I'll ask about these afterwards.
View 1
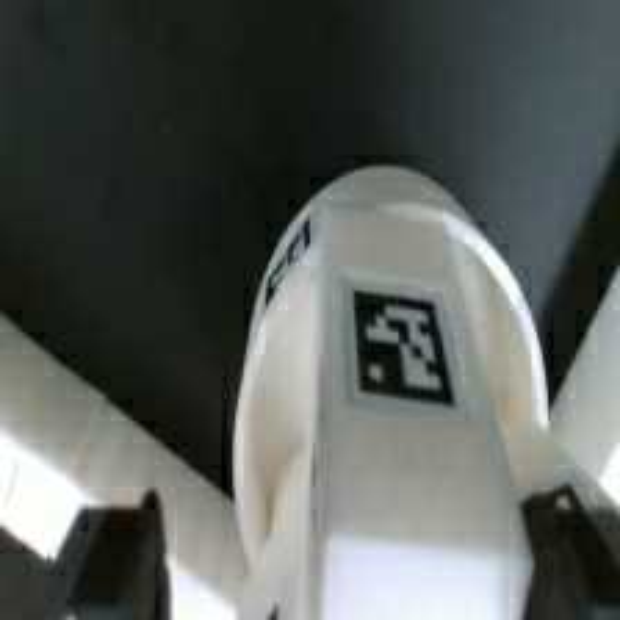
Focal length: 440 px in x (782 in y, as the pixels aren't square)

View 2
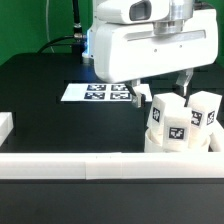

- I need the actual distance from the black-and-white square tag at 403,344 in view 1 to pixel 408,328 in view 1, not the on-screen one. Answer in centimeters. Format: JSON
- {"answer_cm": 0.4}
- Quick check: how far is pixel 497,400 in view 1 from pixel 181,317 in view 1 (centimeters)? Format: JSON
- {"answer_cm": 11.6}
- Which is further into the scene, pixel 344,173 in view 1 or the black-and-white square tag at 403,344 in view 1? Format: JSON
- {"answer": "pixel 344,173 in view 1"}
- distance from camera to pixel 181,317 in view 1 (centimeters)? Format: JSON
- {"answer_cm": 16.3}
